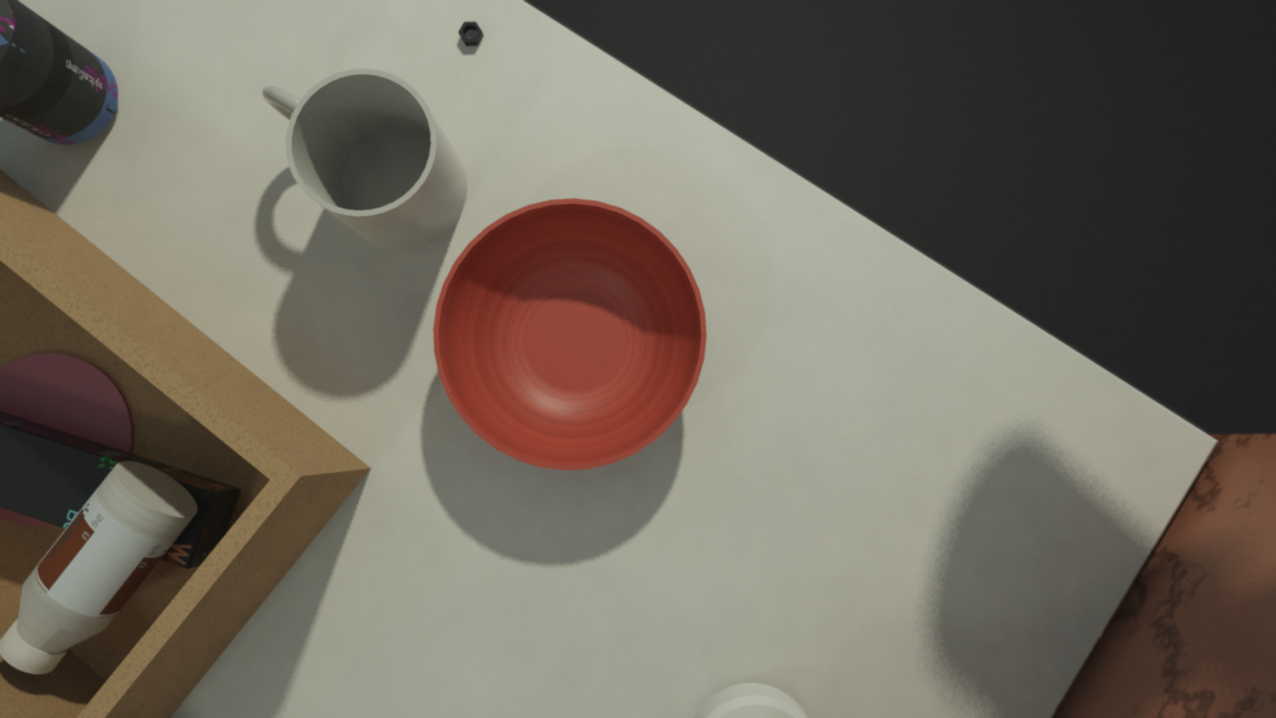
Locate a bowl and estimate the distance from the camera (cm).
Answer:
(570, 333), 57.6 cm

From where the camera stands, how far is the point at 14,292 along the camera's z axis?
580mm

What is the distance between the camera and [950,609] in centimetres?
56.7

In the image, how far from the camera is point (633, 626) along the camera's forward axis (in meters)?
0.57

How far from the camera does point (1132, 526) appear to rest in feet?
1.87

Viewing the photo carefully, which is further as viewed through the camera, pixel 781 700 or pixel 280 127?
pixel 280 127

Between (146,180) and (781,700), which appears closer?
(781,700)

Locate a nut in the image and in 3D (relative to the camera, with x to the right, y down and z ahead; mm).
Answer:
(468, 27), at (-104, -204, 592)

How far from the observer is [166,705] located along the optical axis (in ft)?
1.75

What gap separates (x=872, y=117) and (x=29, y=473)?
130.5 cm

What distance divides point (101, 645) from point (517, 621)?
24.3 centimetres

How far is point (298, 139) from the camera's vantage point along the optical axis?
50.8cm

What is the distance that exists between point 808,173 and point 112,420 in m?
1.17

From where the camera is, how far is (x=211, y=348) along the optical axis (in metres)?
0.56

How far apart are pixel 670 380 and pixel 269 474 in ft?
0.72

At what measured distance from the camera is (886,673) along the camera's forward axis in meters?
0.56

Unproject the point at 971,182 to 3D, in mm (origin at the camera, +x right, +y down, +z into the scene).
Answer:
(526, -279, 1522)

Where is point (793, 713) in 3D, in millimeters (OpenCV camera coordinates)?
(85, 195, 529)

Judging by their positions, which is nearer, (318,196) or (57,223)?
(318,196)
